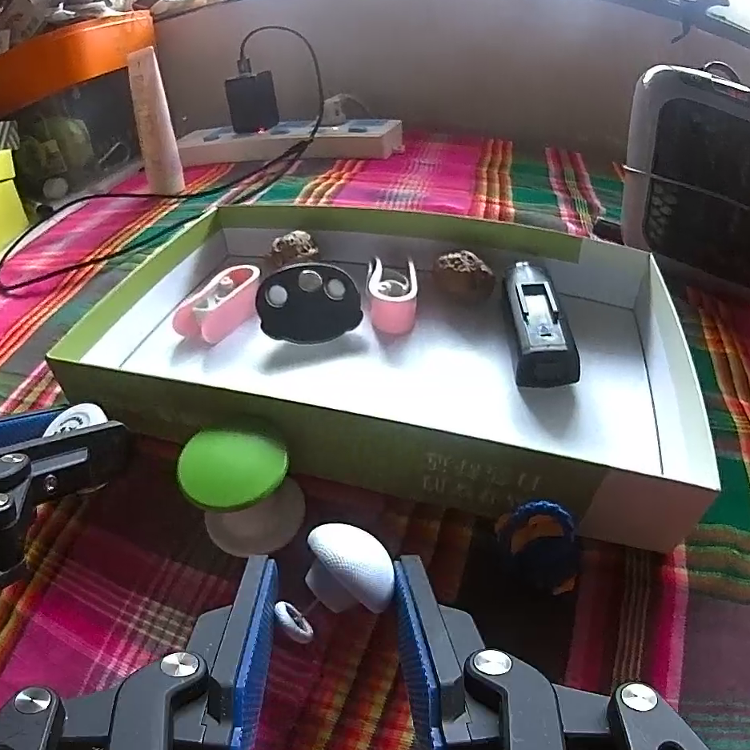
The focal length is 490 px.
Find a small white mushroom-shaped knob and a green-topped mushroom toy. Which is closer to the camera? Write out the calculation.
Small white mushroom-shaped knob: pixel (353, 567), depth ≈ 10.9 cm
Green-topped mushroom toy: pixel (237, 471), depth ≈ 13.6 cm
Comparison: 10.9 < 13.6
Closer: small white mushroom-shaped knob
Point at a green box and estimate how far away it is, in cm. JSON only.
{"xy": [685, 423], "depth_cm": 13.5}
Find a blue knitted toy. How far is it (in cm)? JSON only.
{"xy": [537, 543], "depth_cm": 12.4}
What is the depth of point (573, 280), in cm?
21.6
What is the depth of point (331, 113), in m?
0.412
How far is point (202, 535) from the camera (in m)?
0.158
